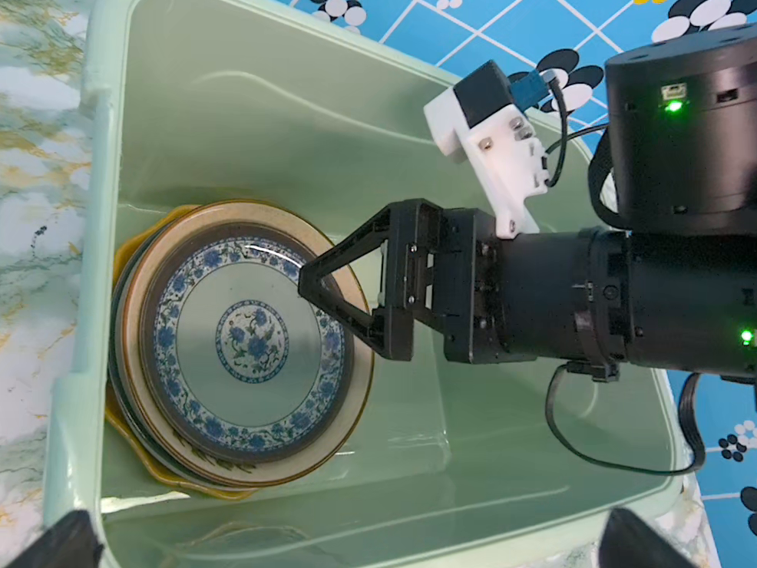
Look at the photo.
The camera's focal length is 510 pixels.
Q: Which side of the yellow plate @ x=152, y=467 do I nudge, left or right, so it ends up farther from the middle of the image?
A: right
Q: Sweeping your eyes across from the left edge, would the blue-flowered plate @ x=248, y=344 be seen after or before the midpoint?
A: before
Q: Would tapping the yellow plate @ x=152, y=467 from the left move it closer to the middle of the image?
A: yes
